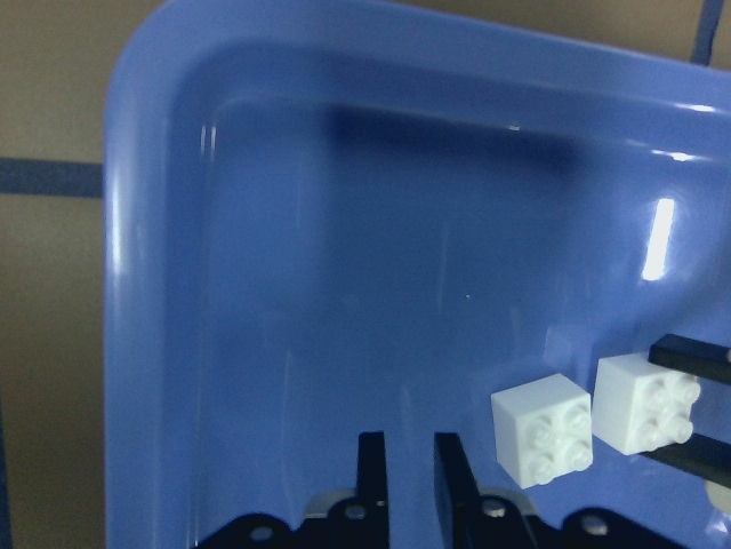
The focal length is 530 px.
pixel column 175, row 511 distance from the blocks at column 543, row 429	5.1 inches.
depth of pixel column 263, row 304	6.9 inches.
depth reading for the blocks at column 543, row 429	7.7 inches.
distance camera to pixel column 299, row 57	5.4 inches.
pixel column 587, row 502 minus pixel column 175, row 511 depth	2.9 inches.
farther item, pixel column 672, row 229 vs pixel column 33, row 97	Pixel column 672, row 229.
measured depth of pixel column 639, row 324	8.8 inches.
distance pixel column 263, row 304 to pixel column 33, row 97	3.4 inches.
